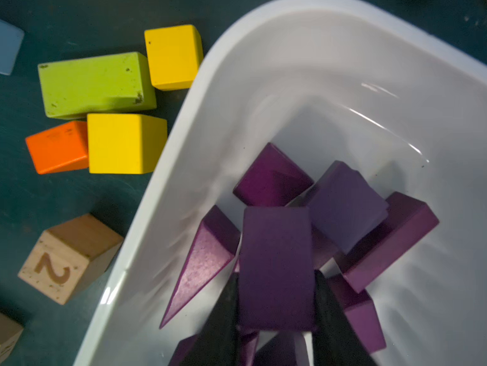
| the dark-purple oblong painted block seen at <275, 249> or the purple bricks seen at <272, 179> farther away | the purple bricks |
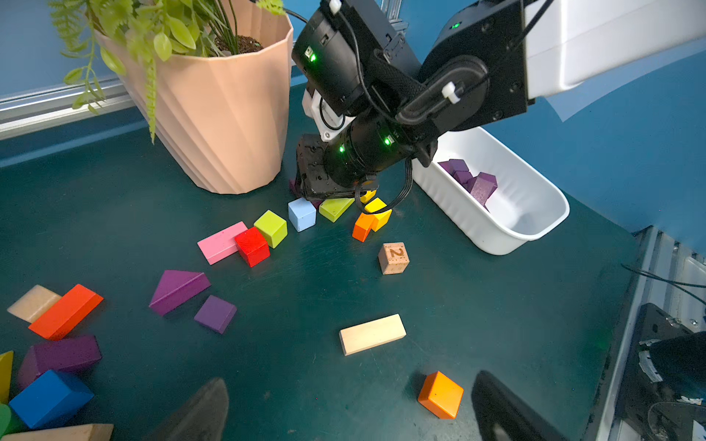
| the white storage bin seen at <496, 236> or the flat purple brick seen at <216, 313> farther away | the white storage bin |
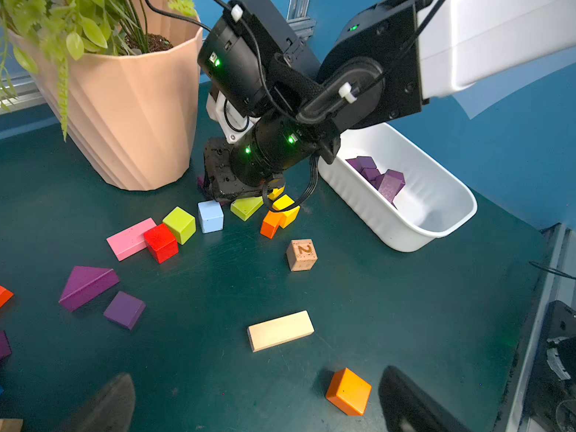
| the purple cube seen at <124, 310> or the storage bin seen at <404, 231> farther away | the storage bin |
